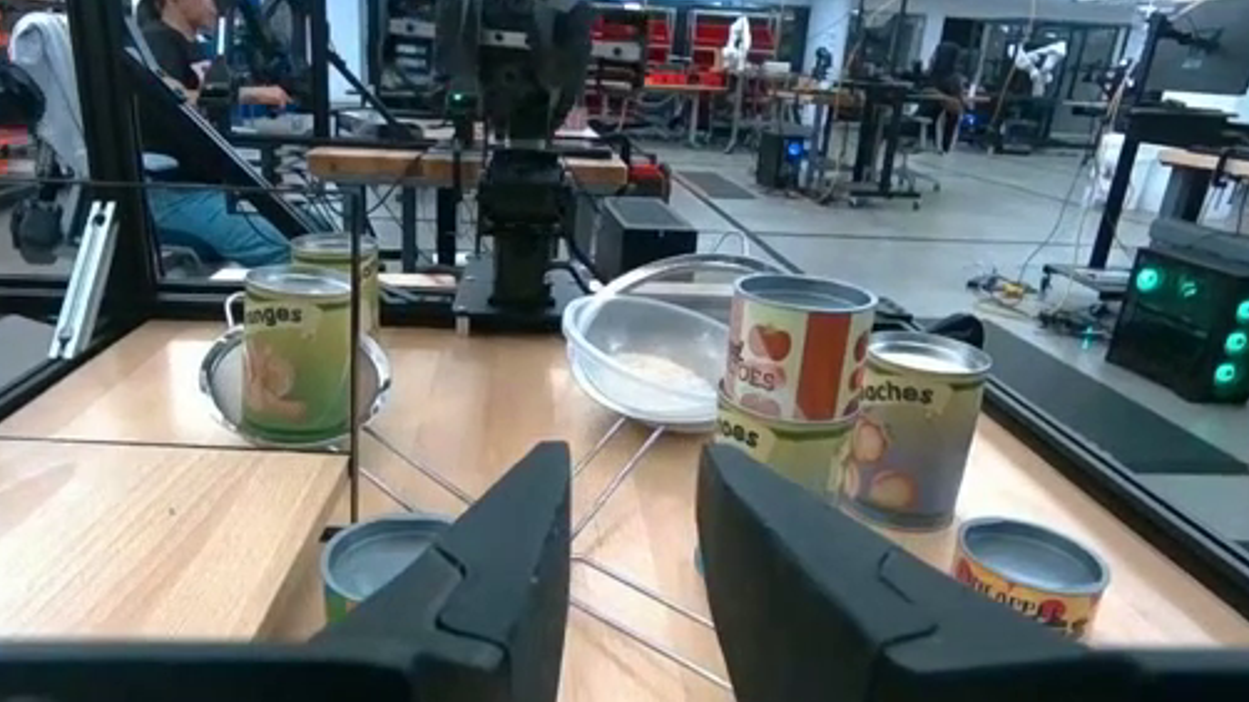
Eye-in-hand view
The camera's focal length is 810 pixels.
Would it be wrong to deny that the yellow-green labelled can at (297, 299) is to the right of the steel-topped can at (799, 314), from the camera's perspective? no
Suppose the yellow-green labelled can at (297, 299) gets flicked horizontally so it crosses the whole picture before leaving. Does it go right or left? right
